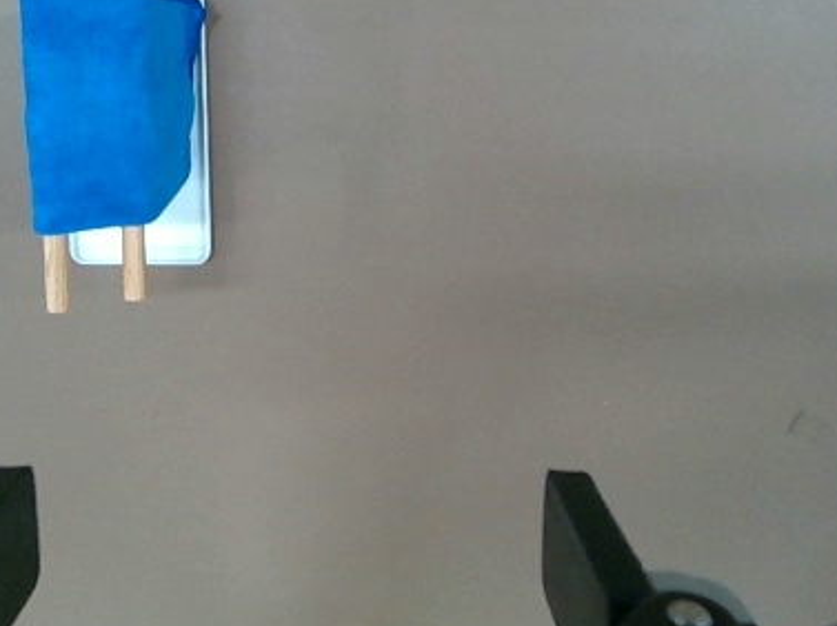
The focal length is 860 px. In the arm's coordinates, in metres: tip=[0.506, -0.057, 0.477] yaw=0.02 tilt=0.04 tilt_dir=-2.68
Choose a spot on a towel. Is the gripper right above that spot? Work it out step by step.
Towel: pixel (105, 98)
Going straight down, the gripper lands at: (355, 213)
Offset right in the picture ≈ -0.146 m
Offset up in the picture ≈ 0.086 m
Picture right, in the arm's axes = (cos(yaw), sin(yaw)) = (cos(0.02), sin(0.02)) = (1.000, 0.020)
Picture up, in the arm's axes = (-sin(yaw), cos(yaw)) = (-0.020, 1.000)
Move = offset right · picture right + offset up · picture up = -0.146 · (1.000, 0.020) + 0.086 · (-0.020, 1.000) = (-0.148, 0.083) m
New position = tip + move = (0.506, -0.057) + (-0.148, 0.083) = (0.358, 0.026) m
Length of the move = √((-0.148)² + 0.083²) = 0.170 m
Lined up (within 0.02 m)? 0.170 ≥ 0.02, so no
